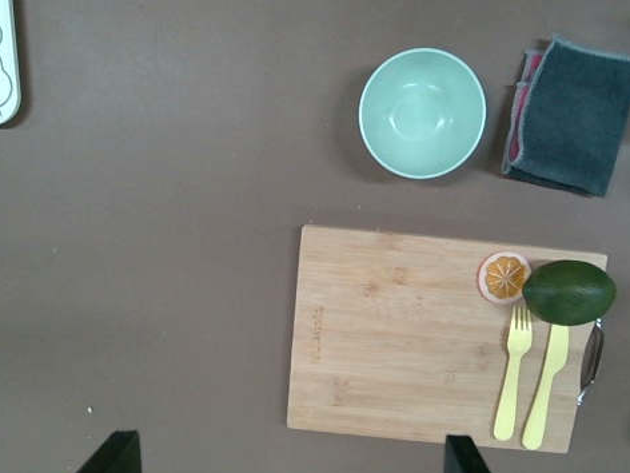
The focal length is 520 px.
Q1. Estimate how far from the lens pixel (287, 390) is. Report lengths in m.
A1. 0.597 m

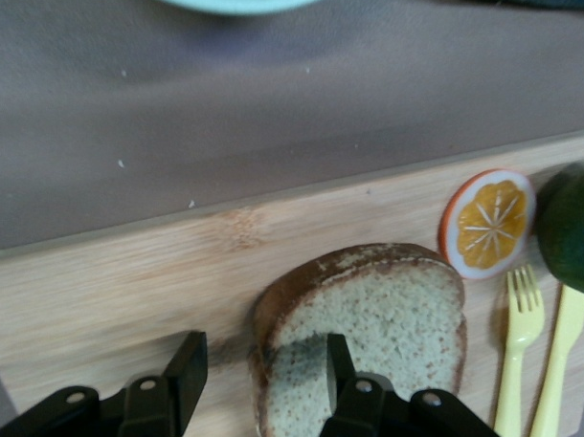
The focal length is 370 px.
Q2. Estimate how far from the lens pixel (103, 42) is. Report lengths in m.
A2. 0.126 m

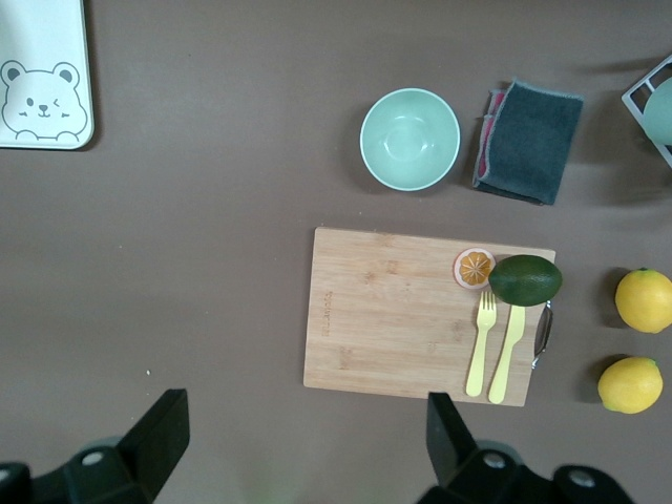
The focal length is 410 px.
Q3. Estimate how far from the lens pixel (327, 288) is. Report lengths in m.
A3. 0.566 m

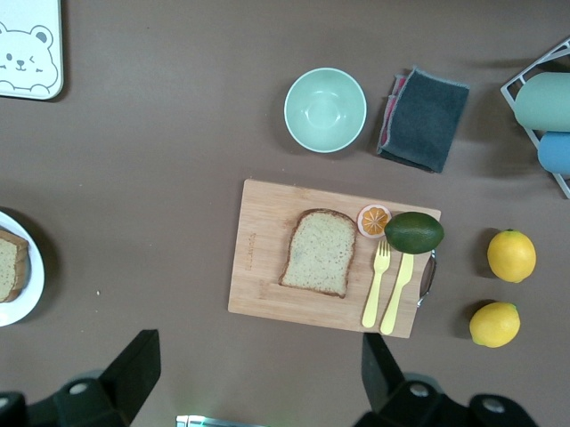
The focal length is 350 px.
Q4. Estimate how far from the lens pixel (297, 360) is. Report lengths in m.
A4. 0.637 m

